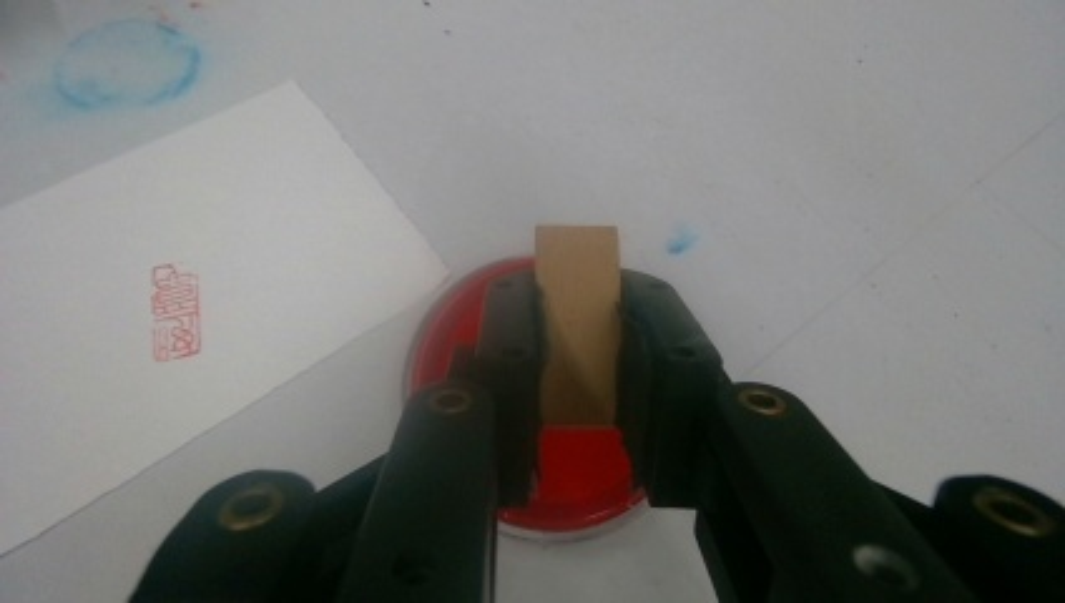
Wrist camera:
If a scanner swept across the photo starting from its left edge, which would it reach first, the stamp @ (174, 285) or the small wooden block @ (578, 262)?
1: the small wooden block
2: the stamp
2
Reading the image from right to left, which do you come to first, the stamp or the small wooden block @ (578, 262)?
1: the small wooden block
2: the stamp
1
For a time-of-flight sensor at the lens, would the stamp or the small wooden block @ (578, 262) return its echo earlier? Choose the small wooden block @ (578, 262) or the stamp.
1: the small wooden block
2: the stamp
1
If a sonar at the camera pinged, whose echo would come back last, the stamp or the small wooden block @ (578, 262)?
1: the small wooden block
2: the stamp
2
